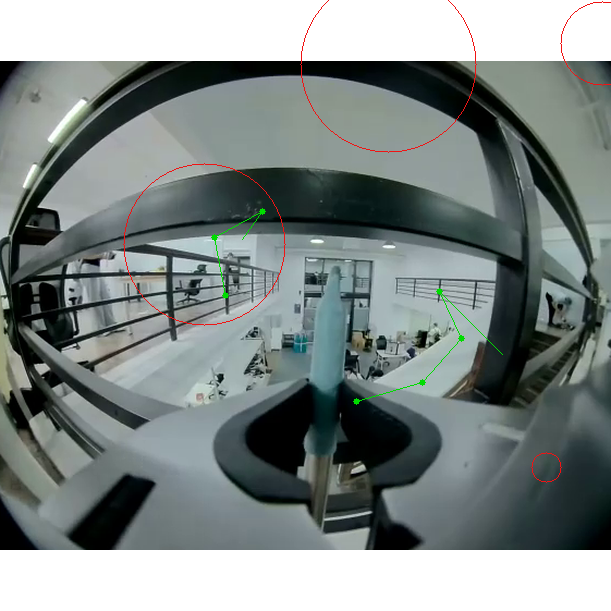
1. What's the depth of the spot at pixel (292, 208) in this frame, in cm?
7.7 centimetres
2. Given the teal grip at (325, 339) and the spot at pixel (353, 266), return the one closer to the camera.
the teal grip at (325, 339)
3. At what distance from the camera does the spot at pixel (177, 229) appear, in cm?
8.4 centimetres
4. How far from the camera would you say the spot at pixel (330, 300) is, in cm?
9.1 centimetres
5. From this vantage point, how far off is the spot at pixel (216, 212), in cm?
7.7 centimetres
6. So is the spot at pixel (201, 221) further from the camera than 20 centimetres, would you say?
no
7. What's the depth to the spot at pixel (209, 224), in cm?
8.3 centimetres
